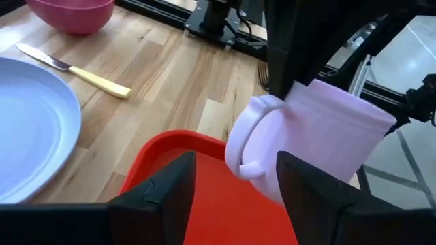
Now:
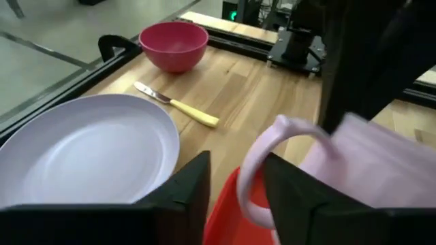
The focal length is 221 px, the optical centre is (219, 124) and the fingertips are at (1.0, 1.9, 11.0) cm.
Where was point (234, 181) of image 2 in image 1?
[152, 147]
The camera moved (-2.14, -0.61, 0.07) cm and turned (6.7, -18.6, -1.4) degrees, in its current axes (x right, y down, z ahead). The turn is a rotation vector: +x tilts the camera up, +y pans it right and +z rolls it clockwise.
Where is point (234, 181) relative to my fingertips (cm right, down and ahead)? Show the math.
Same point in image 1: (152, 147)
Lens distortion: small, but there's too little parallax to triangulate reliably
Estimated depth ≈ 31.3 cm
Right of the camera = (x - centre x) * depth / focal length = (234 - 219) * 31.3 / 221 = 2.1 cm
Down from the camera = (y - centre y) * depth / focal length = (181 - 124) * 31.3 / 221 = 8.1 cm
From the fingertips = (right, down, depth) - fingertips = (2.1, 8.1, 31.3) - (1.0, 1.9, 11.0) = (1.1, 6.2, 20.3) cm
Is that point where the fingertips would close? no
